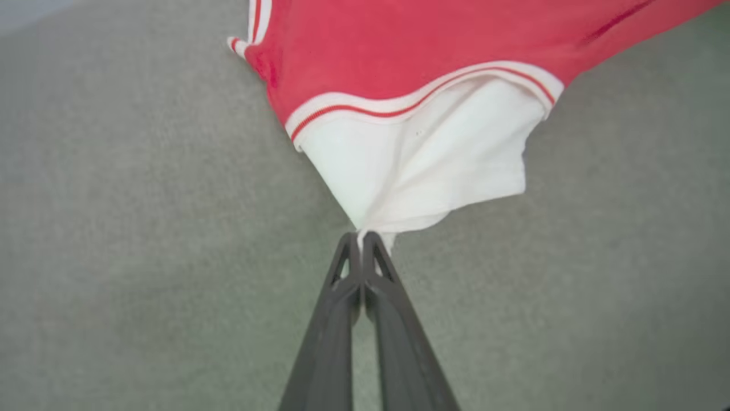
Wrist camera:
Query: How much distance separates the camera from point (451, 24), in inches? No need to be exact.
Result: 8 in.
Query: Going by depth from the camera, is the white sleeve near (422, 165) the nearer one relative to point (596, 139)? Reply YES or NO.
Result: YES.
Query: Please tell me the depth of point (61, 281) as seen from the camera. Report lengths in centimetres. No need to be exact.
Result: 18 cm.
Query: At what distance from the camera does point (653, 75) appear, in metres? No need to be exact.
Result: 0.22 m.
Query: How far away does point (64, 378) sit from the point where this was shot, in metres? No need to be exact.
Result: 0.16 m.
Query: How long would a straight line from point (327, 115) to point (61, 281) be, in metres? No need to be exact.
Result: 0.21 m.
